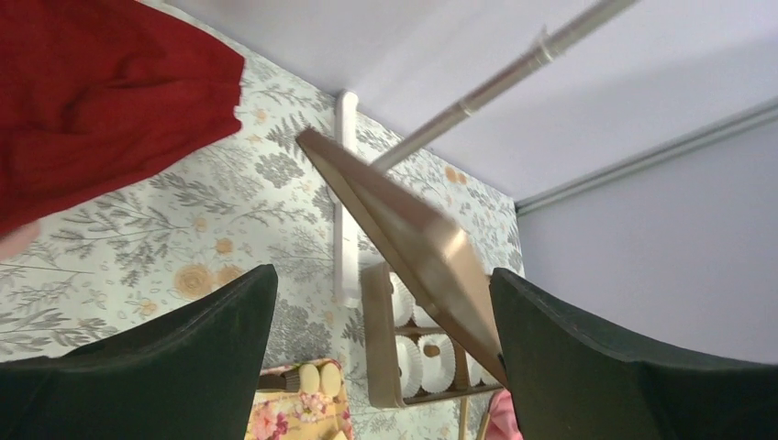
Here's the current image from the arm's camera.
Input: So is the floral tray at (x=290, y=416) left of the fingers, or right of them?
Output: left
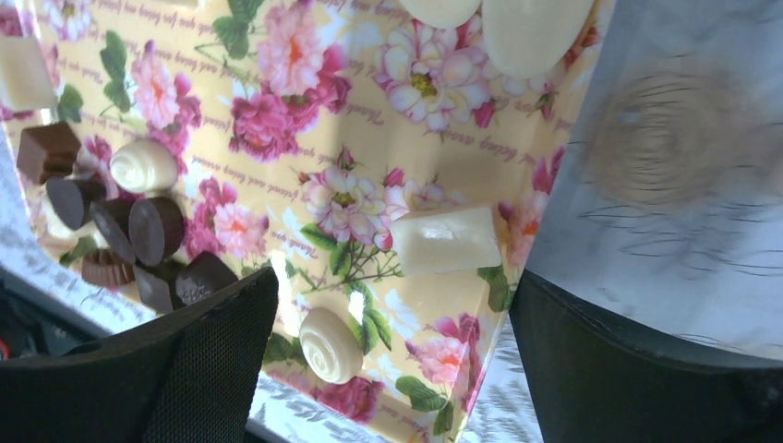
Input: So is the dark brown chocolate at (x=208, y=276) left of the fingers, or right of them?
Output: left
